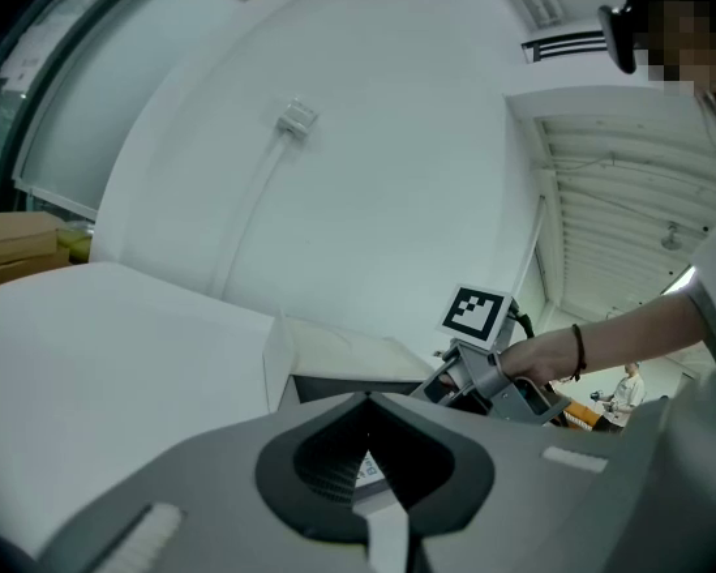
- the spot at <386, 132> z-depth: 56.3cm
- distance from camera to the spot at <334, 376>: 20.3cm
- the spot at <524, 162> camera range: 112.4cm
- the spot at <287, 264> observed depth: 54.2cm
- the spot at <389, 139> → the spot at <461, 311> length: 64.8cm
- the spot at <461, 311> depth value: 19.2cm
- camera depth of the spot at <389, 139>: 57.3cm
- the spot at <350, 300> camera range: 67.4cm
